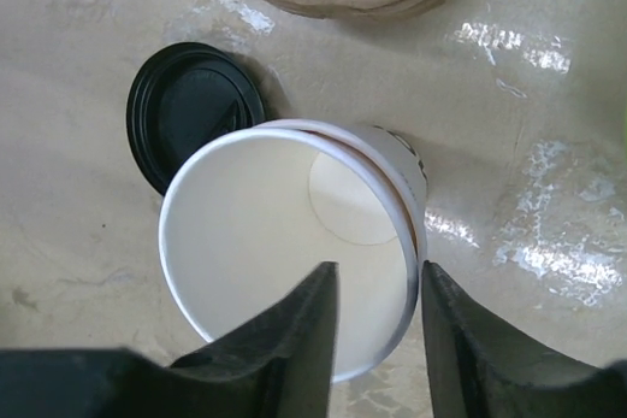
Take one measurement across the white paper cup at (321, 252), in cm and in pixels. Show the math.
Real size ≈ 8.7 cm
Opposite edges: (159, 241), (421, 259)
Size in the image = sqrt((421 - 159)^2 + (259 - 241)^2) = 263 px
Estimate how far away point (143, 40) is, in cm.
27.7
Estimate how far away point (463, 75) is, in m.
0.245
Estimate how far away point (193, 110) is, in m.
0.277
